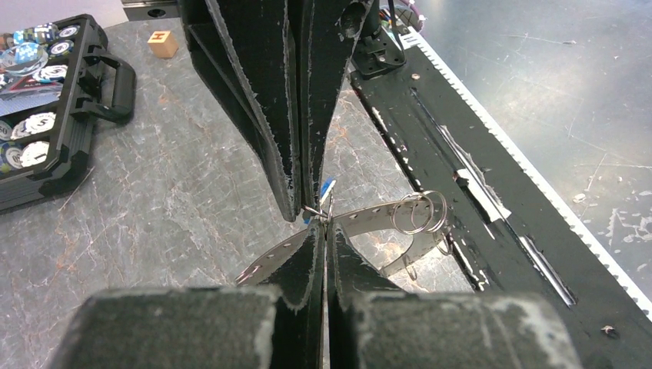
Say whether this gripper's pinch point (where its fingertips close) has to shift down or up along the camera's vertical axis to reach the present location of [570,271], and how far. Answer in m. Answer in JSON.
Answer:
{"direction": "down", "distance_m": 0.062}

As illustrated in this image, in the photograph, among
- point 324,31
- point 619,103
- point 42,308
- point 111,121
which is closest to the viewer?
point 324,31

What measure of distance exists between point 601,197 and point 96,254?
554mm

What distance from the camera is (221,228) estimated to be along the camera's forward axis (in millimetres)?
375

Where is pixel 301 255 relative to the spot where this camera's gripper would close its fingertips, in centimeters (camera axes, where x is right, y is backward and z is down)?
(-0.7, 4.7, 0.3)

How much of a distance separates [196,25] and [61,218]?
42.4 centimetres

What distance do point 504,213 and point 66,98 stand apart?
555mm

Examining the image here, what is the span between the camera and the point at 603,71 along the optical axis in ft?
1.417

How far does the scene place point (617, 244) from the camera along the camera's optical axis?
1.043 feet

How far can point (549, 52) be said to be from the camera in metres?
0.460

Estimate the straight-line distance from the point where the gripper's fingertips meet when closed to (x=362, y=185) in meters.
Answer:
0.240

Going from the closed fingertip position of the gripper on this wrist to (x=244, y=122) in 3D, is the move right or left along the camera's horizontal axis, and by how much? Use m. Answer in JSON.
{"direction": "left", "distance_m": 0.033}

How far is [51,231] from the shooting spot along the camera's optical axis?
398 millimetres

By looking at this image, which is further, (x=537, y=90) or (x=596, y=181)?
(x=537, y=90)

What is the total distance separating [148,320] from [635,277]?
1.337 feet

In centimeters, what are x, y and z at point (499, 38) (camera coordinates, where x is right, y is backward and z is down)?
(24.8, -48.6, -21.8)

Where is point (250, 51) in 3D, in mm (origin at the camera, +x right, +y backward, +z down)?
(-20, -83, -34)

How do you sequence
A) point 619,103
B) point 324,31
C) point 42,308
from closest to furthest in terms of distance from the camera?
point 324,31
point 42,308
point 619,103

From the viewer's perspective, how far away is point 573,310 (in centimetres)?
29.2

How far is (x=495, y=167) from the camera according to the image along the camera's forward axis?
0.376m

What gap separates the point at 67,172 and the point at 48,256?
0.099 meters

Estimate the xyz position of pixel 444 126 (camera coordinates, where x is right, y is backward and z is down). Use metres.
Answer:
(0.140, -0.411, -0.073)

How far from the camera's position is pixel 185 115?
0.476 meters

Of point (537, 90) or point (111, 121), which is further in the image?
point (111, 121)

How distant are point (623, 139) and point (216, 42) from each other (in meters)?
0.458

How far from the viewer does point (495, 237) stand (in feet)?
1.103

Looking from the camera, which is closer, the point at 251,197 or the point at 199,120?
the point at 251,197
